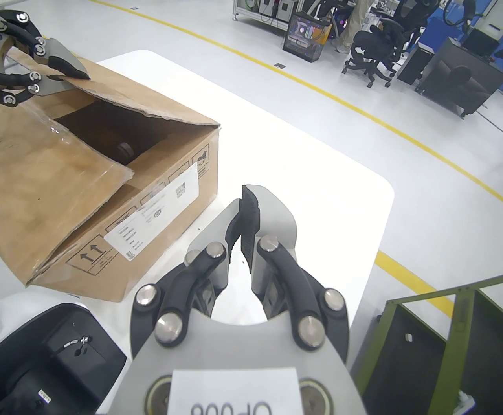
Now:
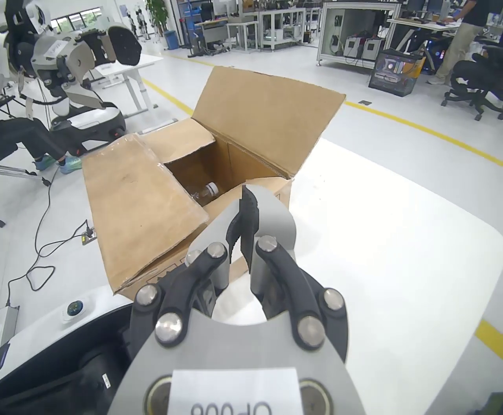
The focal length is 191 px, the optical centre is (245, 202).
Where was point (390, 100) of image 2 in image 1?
[301, 65]
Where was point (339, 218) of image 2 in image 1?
[266, 180]
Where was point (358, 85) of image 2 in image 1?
[274, 46]
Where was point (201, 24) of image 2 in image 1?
out of view
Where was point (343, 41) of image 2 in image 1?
out of view
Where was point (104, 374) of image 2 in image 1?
[40, 390]
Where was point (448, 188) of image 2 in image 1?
[346, 147]
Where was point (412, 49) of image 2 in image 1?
[321, 15]
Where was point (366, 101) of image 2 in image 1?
[280, 64]
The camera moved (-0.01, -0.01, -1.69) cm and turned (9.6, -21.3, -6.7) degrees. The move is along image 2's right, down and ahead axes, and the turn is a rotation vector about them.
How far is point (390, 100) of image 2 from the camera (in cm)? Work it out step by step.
In image 1: (301, 65)
Lens distortion: too large to triangulate
Depth ~ 209.1 cm
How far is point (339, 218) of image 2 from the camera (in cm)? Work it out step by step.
In image 1: (266, 180)
Lens distortion: small
With the camera's turn undone = (266, 180) rotated by (-9.6, 21.3, 6.7) degrees = (345, 219)
Parallax in x = 345 - 339 = 6 px, too small to triangulate
Depth ~ 39.1 cm
